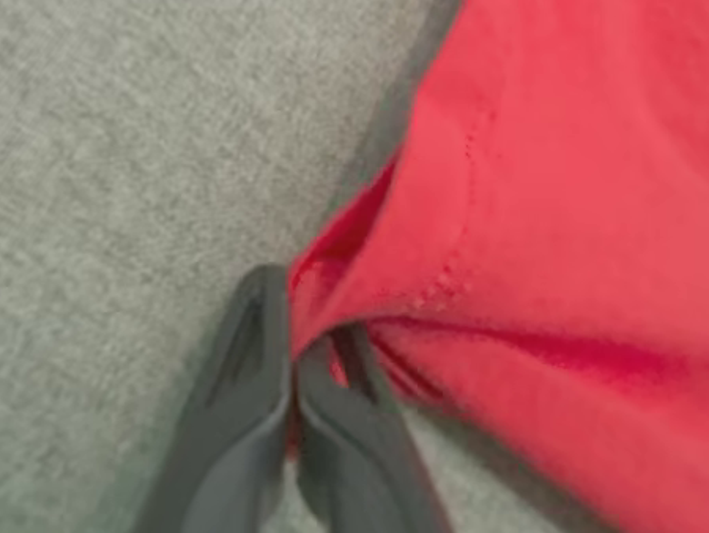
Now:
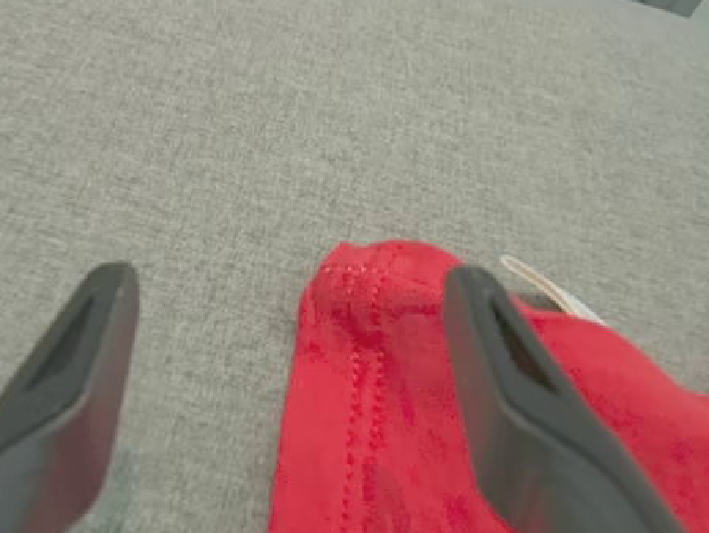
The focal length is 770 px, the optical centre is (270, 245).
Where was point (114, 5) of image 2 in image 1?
out of view
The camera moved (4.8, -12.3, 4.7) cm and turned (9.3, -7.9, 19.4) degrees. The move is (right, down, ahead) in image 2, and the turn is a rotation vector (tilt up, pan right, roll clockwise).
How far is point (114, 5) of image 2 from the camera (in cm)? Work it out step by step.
In image 1: out of view, so can't triangulate
Depth ≈ 22.3 cm
